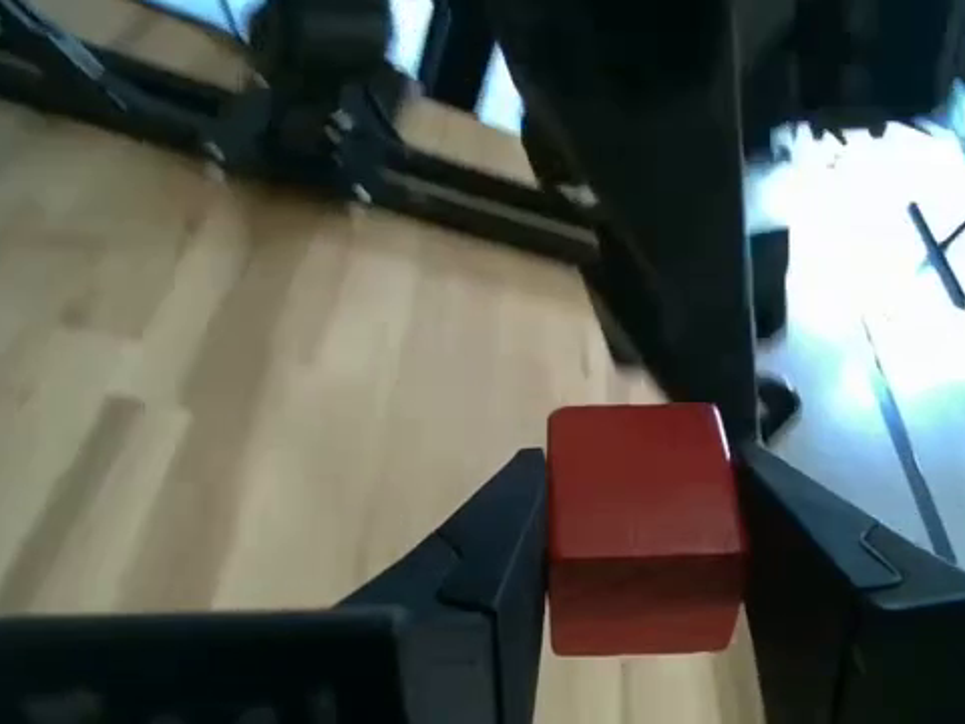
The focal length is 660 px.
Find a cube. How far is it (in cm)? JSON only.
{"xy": [646, 527], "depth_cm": 9.0}
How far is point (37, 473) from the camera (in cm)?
33.1
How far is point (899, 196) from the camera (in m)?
3.46
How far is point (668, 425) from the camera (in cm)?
10.3
